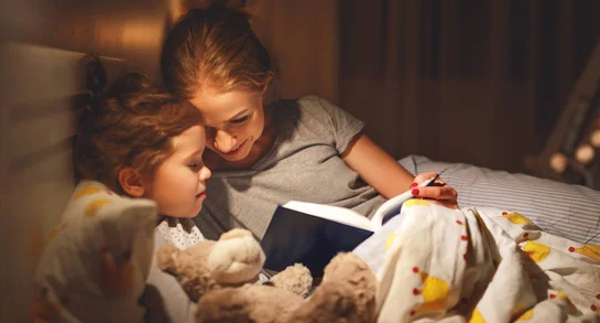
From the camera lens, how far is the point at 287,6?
128 cm

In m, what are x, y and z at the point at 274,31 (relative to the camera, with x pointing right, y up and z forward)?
(-0.05, 0.26, 1.23)

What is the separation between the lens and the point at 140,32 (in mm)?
1026

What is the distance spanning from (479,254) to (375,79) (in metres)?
0.78

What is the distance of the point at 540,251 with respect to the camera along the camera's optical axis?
104 centimetres

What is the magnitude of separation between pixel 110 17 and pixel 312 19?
0.52 metres

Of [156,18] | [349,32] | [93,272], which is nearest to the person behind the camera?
[93,272]

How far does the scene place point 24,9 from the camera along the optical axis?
32.4 inches

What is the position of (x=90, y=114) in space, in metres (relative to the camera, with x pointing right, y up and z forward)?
(-0.31, 0.07, 0.89)

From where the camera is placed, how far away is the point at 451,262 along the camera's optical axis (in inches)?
34.2

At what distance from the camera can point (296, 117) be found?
1213 millimetres

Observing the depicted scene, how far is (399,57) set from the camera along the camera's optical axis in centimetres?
161

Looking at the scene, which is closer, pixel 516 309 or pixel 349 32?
pixel 516 309

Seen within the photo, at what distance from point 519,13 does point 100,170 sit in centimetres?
127

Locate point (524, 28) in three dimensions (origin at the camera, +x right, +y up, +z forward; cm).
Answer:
(62, 37, 168)

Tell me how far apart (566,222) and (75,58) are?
103 centimetres

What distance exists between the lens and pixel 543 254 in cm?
104

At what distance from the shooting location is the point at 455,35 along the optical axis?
1.64 metres

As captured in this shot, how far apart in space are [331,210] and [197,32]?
0.37 meters

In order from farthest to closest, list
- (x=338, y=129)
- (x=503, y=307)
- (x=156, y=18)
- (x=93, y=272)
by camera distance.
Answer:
(x=338, y=129) → (x=156, y=18) → (x=503, y=307) → (x=93, y=272)

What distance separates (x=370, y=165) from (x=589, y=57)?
0.87 m

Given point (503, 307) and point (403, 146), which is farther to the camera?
point (403, 146)

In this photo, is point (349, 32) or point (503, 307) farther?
point (349, 32)
